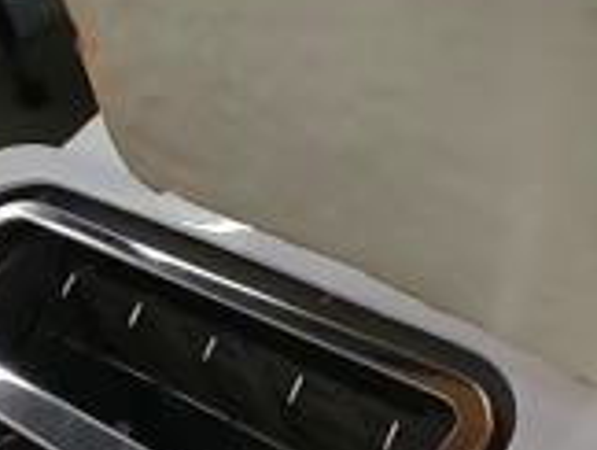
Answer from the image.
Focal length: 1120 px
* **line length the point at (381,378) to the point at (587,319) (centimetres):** 5.1
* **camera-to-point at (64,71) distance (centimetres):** 245.2
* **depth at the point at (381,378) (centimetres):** 22.0
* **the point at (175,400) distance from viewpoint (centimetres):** 27.5
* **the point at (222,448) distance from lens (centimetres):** 26.9
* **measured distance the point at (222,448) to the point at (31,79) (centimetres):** 228.7
